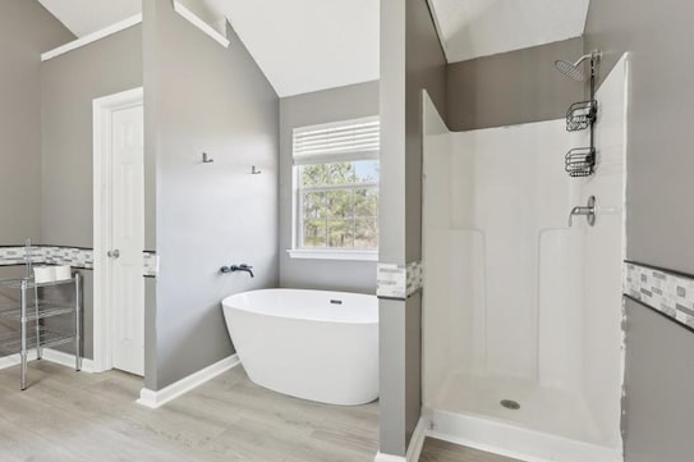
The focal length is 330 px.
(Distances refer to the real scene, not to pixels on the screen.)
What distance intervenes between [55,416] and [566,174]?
139 inches

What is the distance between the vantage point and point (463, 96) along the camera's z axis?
2.43 meters

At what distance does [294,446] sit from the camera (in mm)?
1710

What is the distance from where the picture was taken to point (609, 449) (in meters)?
1.43

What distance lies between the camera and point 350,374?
6.61ft

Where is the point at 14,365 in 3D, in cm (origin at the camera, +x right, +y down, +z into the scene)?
(-271, 110, 277)

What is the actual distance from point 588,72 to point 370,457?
2.45 metres

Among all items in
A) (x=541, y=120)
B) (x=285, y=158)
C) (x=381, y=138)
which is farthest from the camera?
(x=285, y=158)

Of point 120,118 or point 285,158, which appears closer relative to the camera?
point 120,118

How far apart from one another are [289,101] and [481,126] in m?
1.87

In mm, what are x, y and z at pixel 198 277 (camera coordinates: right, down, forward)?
(-1093, 342, 2463)

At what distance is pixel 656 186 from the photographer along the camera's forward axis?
42.4 inches

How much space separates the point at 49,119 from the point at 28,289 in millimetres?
1470

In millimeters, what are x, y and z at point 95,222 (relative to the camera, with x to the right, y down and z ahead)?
(-1956, -68, 2616)

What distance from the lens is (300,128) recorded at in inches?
127

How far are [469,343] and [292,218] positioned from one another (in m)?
1.96

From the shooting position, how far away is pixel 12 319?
2781 mm

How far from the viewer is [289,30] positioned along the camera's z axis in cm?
272

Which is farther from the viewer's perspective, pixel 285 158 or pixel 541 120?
pixel 285 158

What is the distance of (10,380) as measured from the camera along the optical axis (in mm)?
2498

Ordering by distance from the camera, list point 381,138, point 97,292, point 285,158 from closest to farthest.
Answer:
point 381,138 < point 97,292 < point 285,158

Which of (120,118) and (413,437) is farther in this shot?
(120,118)

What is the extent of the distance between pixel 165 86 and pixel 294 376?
2.09 m
